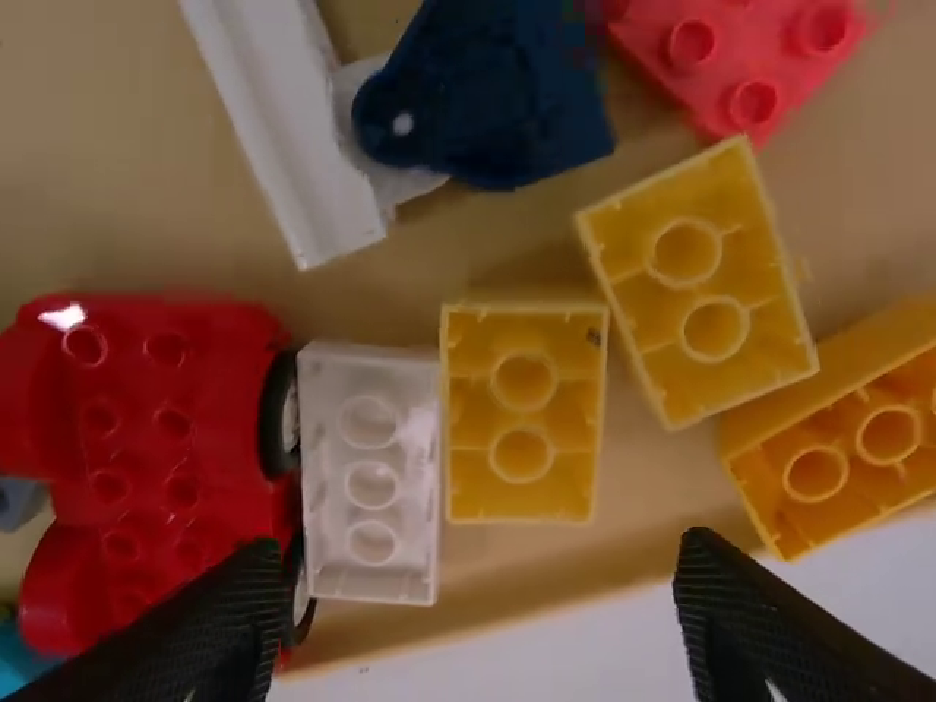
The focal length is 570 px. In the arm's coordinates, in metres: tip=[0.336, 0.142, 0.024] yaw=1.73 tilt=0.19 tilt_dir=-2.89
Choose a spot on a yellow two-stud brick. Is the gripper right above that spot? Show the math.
Yellow two-stud brick: pixel (522, 414)
Where the gripper would land: (485, 483)
Offset right in the picture ≈ 0.008 m
Offset up in the picture ≈ 0.016 m
Picture right, in the arm's axes = (cos(yaw), sin(yaw)) = (cos(1.73), sin(1.73)) = (-0.159, 0.987)
Picture up, in the arm's axes = (-sin(yaw), cos(yaw)) = (-0.987, -0.159)
Move = offset right · picture right + offset up · picture up = 0.008 · (-0.159, 0.987) + 0.016 · (-0.987, -0.159) = (-0.017, 0.005) m
New position = tip + move = (0.336, 0.142) + (-0.017, 0.005) = (0.319, 0.147) m
Length of the move = √((-0.017)² + 0.005²) = 0.018 m
Lined up (within 0.02 m)? 0.018 < 0.02, so yes
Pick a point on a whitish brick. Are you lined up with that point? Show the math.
Whitish brick: pixel (369, 477)
Where the gripper would land: (485, 483)
Offset right in the picture ≈ -0.027 m
Offset up in the picture ≈ -0.004 m
Picture right, in the arm's axes = (cos(yaw), sin(yaw)) = (cos(1.73), sin(1.73)) = (-0.159, 0.987)
Picture up, in the arm's axes = (-sin(yaw), cos(yaw)) = (-0.987, -0.159)
Move = offset right · picture right + offset up · picture up = -0.027 · (-0.159, 0.987) + (-0.004) · (-0.987, -0.159) = (0.008, -0.026) m
New position = tip + move = (0.336, 0.142) + (0.008, -0.026) = (0.344, 0.116) m
Length of the move = √(0.008² + (-0.026)²) = 0.027 m
Lined up (within 0.02 m)? 0.027 ≥ 0.02, so no
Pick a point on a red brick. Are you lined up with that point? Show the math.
Red brick: pixel (731, 60)
Where the gripper would land: (485, 483)
Offset right in the picture ≈ 0.046 m
Offset up in the picture ≈ 0.084 m
Picture right, in the arm's axes = (cos(yaw), sin(yaw)) = (cos(1.73), sin(1.73)) = (-0.159, 0.987)
Picture up, in the arm's axes = (-sin(yaw), cos(yaw)) = (-0.987, -0.159)
Move = offset right · picture right + offset up · picture up = 0.046 · (-0.159, 0.987) + 0.084 · (-0.987, -0.159) = (-0.090, 0.032) m
New position = tip + move = (0.336, 0.142) + (-0.090, 0.032) = (0.246, 0.174) m
Length of the move = √((-0.090)² + 0.032²) = 0.096 m
Lined up (within 0.02 m)? 0.096 ≥ 0.02, so no
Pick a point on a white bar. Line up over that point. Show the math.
White bar: pixel (285, 123)
Where the gripper would land: (485, 483)
Offset right in the picture ≈ -0.029 m
Offset up in the picture ≈ 0.070 m
Picture right, in the arm's axes = (cos(yaw), sin(yaw)) = (cos(1.73), sin(1.73)) = (-0.159, 0.987)
Picture up, in the arm's axes = (-sin(yaw), cos(yaw)) = (-0.987, -0.159)
Move = offset right · picture right + offset up · picture up = -0.029 · (-0.159, 0.987) + 0.070 · (-0.987, -0.159) = (-0.064, -0.040) m
New position = tip + move = (0.336, 0.142) + (-0.064, -0.040) = (0.272, 0.102) m
Length of the move = √((-0.064)² + (-0.040)²) = 0.075 m
Lined up before moving (within 0.02 m)? 0.075 ≥ 0.02, so no
